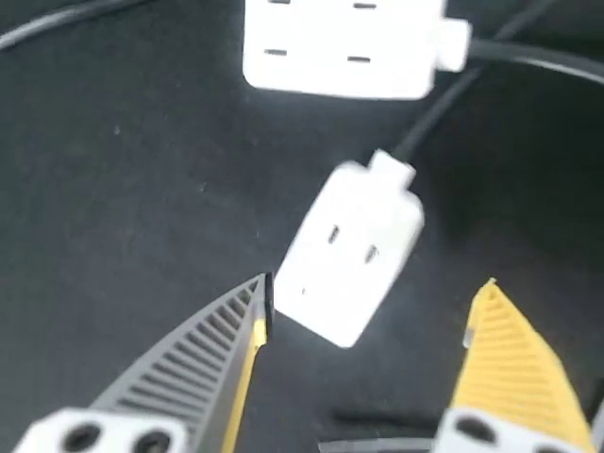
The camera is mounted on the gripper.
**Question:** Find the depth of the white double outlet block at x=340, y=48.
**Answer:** About 0.11 metres.

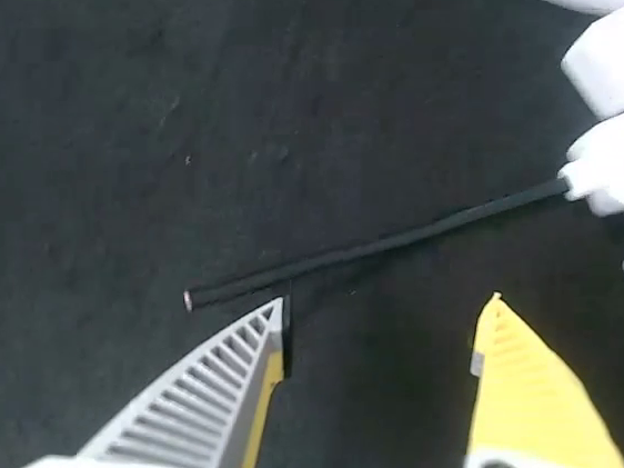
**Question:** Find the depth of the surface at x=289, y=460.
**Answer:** About 0.16 metres.

